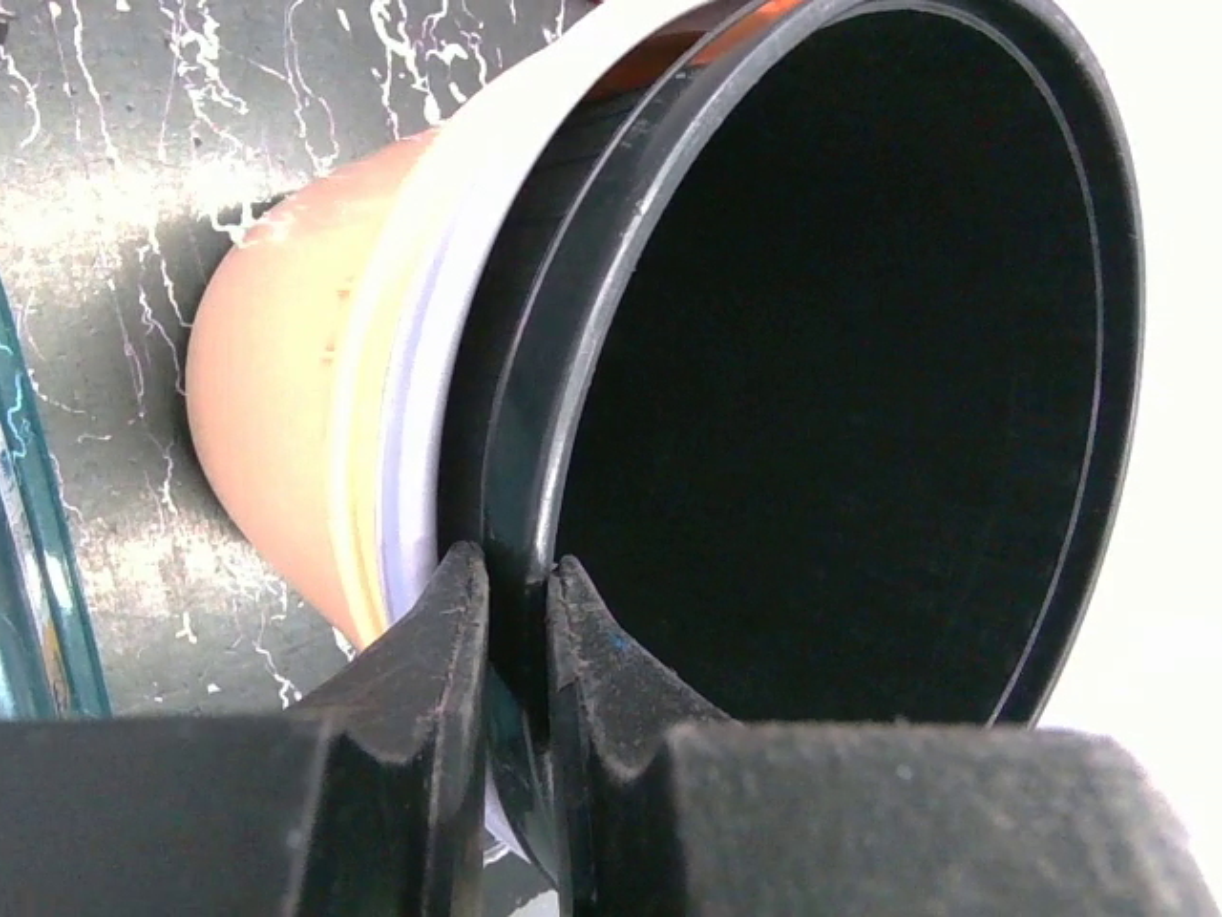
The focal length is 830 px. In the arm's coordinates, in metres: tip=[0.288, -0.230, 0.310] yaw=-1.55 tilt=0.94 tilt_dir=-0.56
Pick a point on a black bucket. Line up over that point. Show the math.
Black bucket: pixel (799, 377)
Spot straight below the gripper: (150, 437)
Offset right in the image ≈ 0.166 m
Offset up in the image ≈ 0.030 m
Image right, in the arm's axes = (cos(yaw), sin(yaw)) = (cos(-1.55), sin(-1.55)) = (0.021, -1.000)
Image up, in the arm's axes = (-sin(yaw), cos(yaw)) = (1.000, 0.021)
Move = offset right · image right + offset up · image up = 0.166 · (0.021, -1.000) + 0.030 · (1.000, 0.021) = (0.033, -0.165) m
New position = tip + move = (0.288, -0.230) + (0.033, -0.165) = (0.321, -0.395) m
Distance to move = √(0.033² + (-0.165)²) = 0.168 m
Lined up before the move (within 0.02 m)? 0.168 ≥ 0.02, so no
